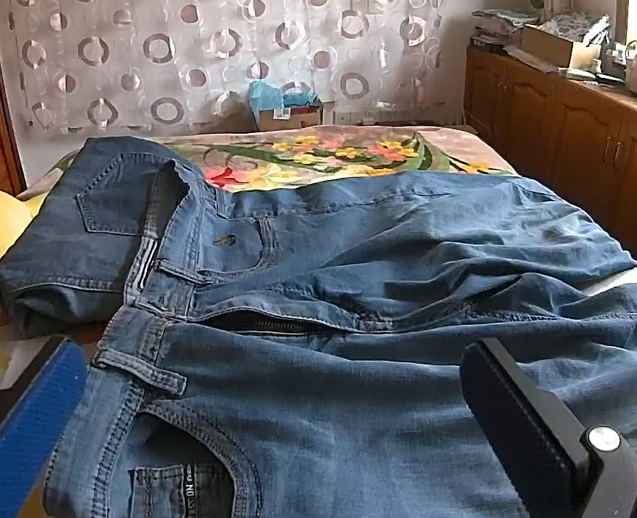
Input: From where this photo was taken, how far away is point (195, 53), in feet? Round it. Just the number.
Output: 6
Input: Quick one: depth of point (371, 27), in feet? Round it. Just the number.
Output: 7
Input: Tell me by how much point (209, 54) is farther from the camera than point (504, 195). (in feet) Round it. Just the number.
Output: 5
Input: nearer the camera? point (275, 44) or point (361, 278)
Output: point (361, 278)
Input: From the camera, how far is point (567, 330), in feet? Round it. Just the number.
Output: 1
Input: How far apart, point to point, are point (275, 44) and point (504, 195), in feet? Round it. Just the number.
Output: 6
